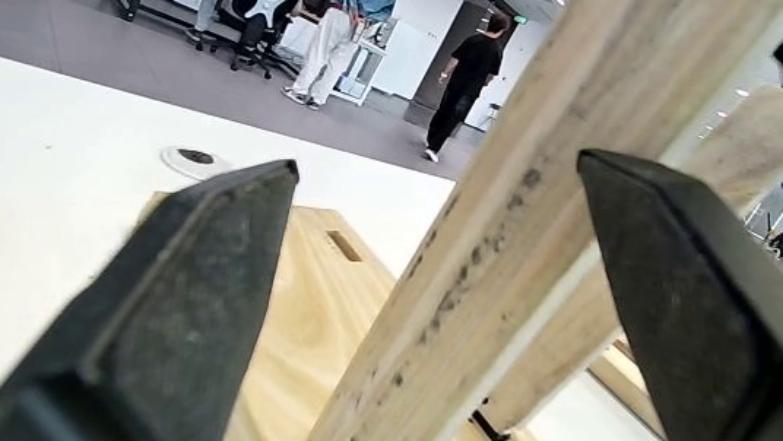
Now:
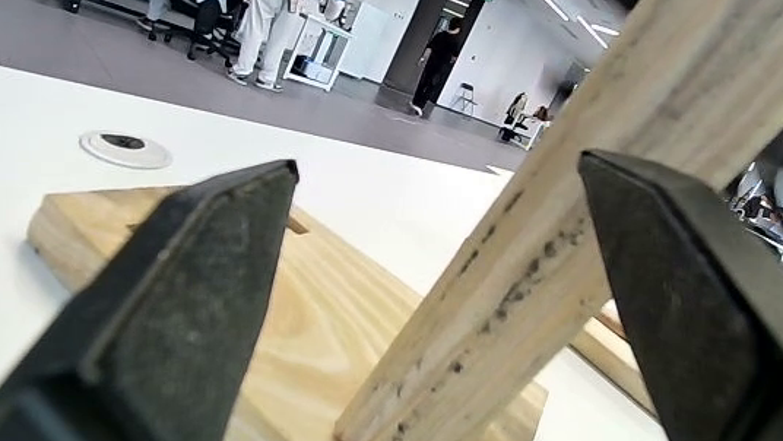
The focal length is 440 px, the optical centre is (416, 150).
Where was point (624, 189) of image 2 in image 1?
on the gripper
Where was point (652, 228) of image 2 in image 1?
on the gripper
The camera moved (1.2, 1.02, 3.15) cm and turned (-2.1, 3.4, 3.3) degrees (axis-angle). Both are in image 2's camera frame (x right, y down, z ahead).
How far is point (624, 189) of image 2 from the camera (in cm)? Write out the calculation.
Same point in image 1: it moves with the camera, so can't triangulate
Estimated depth: about 7.7 cm
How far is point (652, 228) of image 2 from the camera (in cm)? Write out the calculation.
Same point in image 1: it moves with the camera, so can't triangulate
Estimated depth: about 6.9 cm
